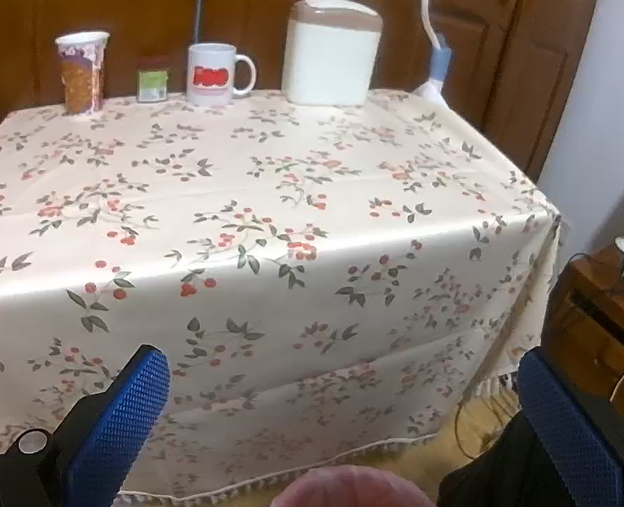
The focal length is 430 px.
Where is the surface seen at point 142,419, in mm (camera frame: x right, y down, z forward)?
(-42, 40, 94)

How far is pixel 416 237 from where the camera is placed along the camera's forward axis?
0.433 m

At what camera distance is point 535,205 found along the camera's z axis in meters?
0.521

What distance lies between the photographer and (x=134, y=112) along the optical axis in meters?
0.614

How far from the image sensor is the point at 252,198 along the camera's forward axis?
1.463 ft

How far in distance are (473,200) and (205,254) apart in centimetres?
33.1

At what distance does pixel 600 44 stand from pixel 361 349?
1.266m

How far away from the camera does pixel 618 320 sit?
809 millimetres

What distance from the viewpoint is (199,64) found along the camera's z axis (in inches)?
24.64

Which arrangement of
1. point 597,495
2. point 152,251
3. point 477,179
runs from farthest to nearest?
point 477,179 > point 152,251 > point 597,495

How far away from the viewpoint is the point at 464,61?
0.929 m

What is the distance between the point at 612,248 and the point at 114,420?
1.280 m

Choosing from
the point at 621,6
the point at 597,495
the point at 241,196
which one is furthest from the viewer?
the point at 621,6

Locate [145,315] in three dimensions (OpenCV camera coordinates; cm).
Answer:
(-14.8, 5.5, 35.9)

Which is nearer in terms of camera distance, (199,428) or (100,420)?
(100,420)

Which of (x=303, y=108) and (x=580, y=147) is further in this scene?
(x=580, y=147)

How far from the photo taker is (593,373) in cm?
87.4

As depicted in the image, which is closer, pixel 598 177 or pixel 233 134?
pixel 233 134

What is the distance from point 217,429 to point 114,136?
41.6 centimetres

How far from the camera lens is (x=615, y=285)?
867 mm

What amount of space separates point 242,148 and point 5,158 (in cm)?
33.0

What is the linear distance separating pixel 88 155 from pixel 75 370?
0.881ft

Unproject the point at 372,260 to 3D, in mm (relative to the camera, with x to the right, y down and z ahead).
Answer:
(60, 7, 421)
